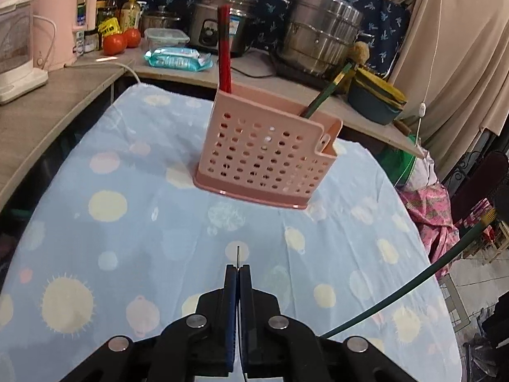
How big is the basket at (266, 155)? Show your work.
Real size ≈ 16.0 cm
Opposite edges: (255, 202), (283, 97)
Apparent size = √((283 − 255)² + (202 − 97)²) = 109 px
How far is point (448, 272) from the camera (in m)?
0.804
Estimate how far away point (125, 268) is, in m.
0.252
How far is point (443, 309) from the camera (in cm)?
33.1
